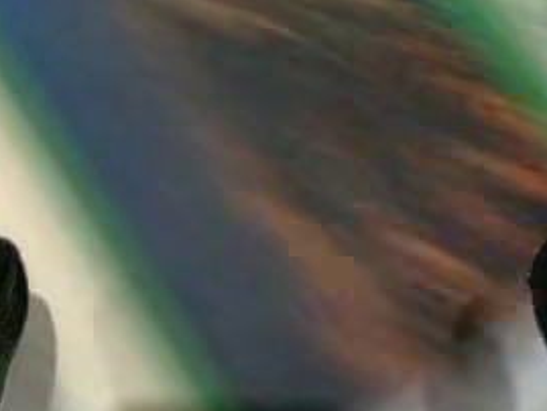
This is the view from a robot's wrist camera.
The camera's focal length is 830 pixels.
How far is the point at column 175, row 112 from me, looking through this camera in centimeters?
approximately 11.6 cm
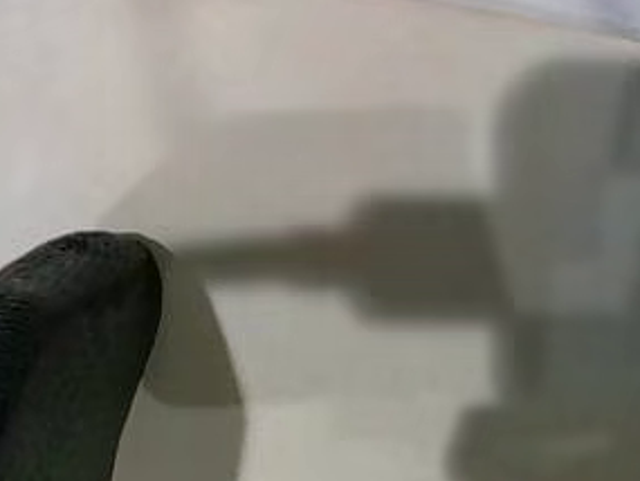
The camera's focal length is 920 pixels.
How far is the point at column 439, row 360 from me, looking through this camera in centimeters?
approximately 10.6 cm
